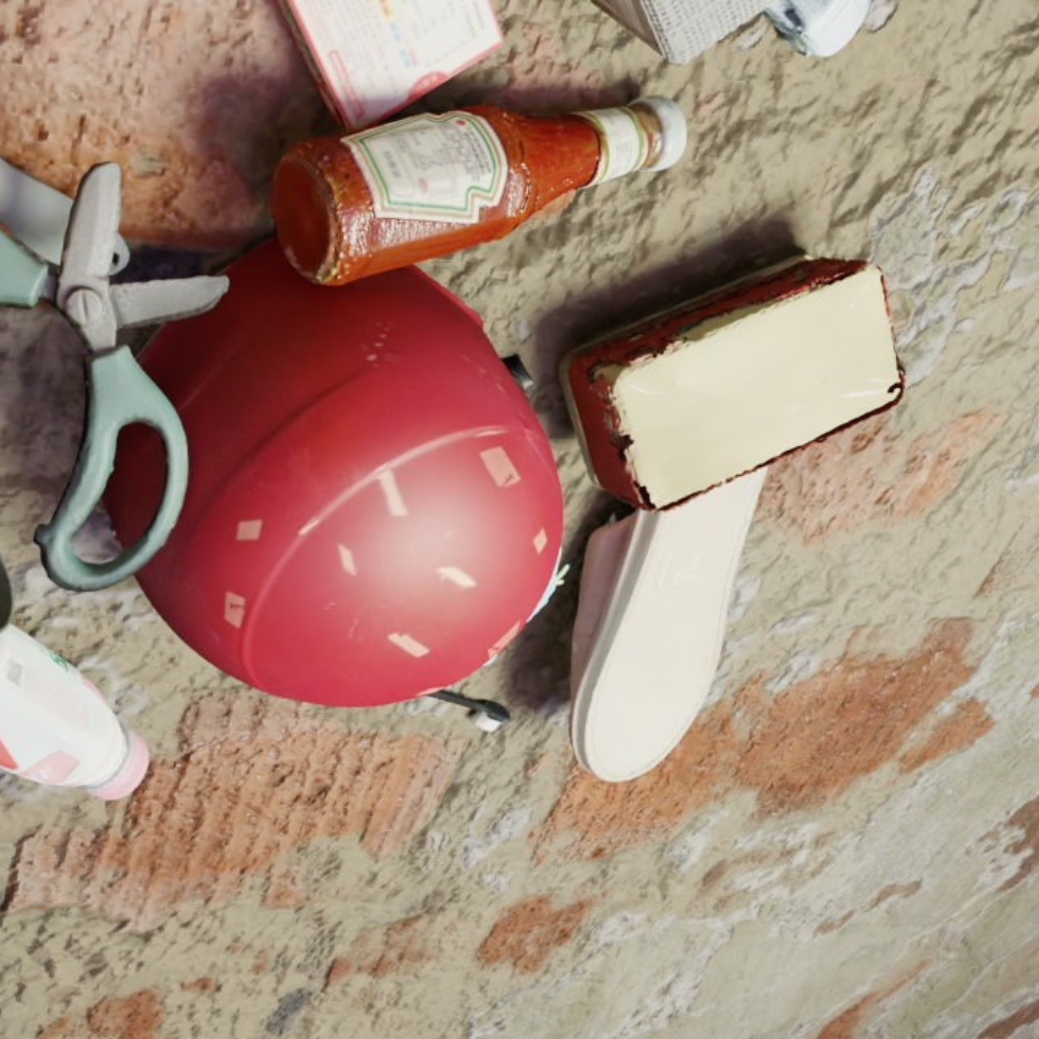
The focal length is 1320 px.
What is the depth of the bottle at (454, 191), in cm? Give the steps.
Edges: (273, 225), (687, 128)
True size across the view ≈ 18.5 cm
Apparent size = √((687 − 273)² + (225 − 128)²) = 425 px
Depth = focal length × true size / apparent size = 1320 × 18.5 / 425 = 57.5 cm
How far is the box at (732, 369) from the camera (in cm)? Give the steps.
Edges: (582, 446), (890, 314)
True size across the view ≈ 17.7 cm
Apparent size = √((890 − 582)² + (446 − 314)²) = 335 px
Depth = focal length × true size / apparent size = 1320 × 17.7 / 335 = 69.7 cm
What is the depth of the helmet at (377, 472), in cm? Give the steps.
Edges: (274, 240), (274, 694)
True size across the view ≈ 20.7 cm
Apparent size = 694 − 240 = 454 px
Depth = focal length × true size / apparent size = 1320 × 20.7 / 454 = 60.2 cm
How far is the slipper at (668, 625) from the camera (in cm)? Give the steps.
Edges: (765, 469), (593, 775)
True size across the view ≈ 21.8 cm
Apparent size = √((765 − 593)² + (775 − 469)²) = 351 px
Depth = focal length × true size / apparent size = 1320 × 21.8 / 351 = 82.0 cm
